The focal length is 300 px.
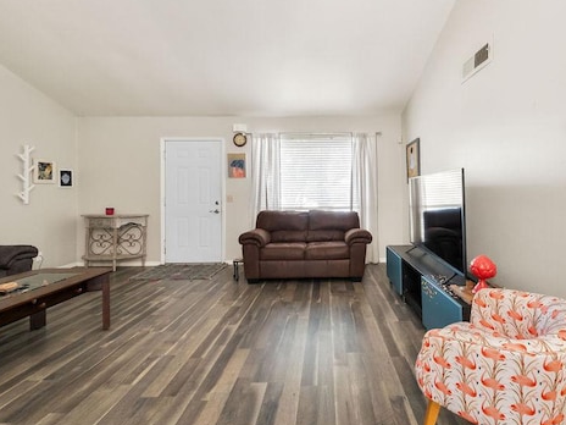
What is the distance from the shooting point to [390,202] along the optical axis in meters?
4.60

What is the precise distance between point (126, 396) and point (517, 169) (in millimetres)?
2618

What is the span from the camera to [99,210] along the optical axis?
5241mm

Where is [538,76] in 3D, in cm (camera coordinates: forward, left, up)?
(144, -143, 76)

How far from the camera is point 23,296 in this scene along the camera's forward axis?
222cm

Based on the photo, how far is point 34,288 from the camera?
7.81 feet

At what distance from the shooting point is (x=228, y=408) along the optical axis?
165 cm

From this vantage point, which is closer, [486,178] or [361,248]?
[486,178]

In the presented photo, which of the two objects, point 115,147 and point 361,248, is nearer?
point 361,248

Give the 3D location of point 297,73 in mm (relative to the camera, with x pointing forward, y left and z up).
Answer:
(3587, -196, 1716)

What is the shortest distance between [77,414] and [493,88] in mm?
3120

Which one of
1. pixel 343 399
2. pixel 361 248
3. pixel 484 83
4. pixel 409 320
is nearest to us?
pixel 343 399

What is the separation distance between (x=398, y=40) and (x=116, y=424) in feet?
12.1

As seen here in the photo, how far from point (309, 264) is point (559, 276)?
2643 millimetres

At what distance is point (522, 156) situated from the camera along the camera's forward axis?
1613 mm

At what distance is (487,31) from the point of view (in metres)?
1.91

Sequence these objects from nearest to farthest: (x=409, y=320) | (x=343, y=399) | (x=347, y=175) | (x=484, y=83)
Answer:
(x=343, y=399) < (x=484, y=83) < (x=409, y=320) < (x=347, y=175)

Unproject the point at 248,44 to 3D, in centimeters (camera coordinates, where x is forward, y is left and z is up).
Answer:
(319, 35, 182)

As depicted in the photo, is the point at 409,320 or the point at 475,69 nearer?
the point at 475,69

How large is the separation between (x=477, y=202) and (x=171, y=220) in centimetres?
441

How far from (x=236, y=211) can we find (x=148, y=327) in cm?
244

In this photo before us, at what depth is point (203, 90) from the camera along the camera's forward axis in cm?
417

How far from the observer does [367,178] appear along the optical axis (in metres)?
4.54
